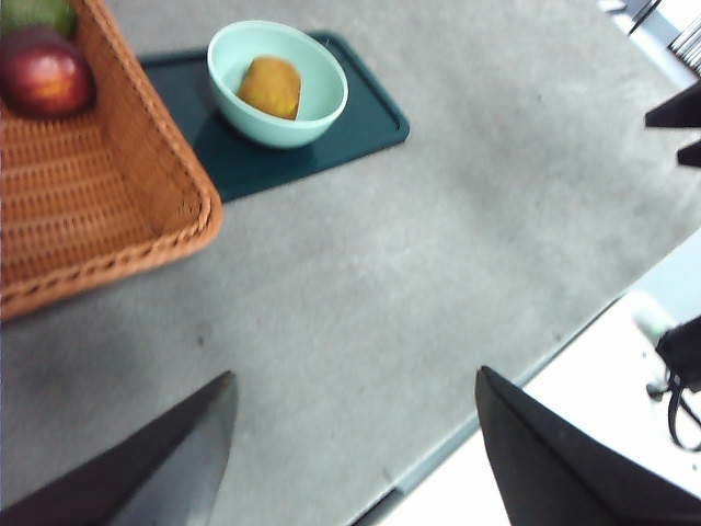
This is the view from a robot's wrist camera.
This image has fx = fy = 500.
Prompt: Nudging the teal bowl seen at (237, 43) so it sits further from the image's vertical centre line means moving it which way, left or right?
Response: left

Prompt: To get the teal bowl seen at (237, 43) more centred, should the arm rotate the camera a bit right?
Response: no

